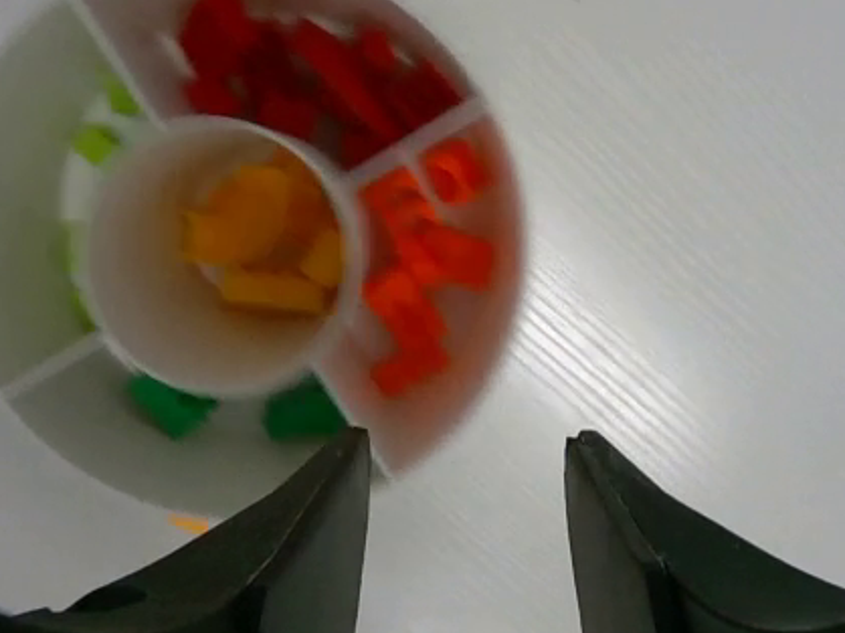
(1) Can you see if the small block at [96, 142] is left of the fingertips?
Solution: yes
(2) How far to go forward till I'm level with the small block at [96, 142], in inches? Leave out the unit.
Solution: 5
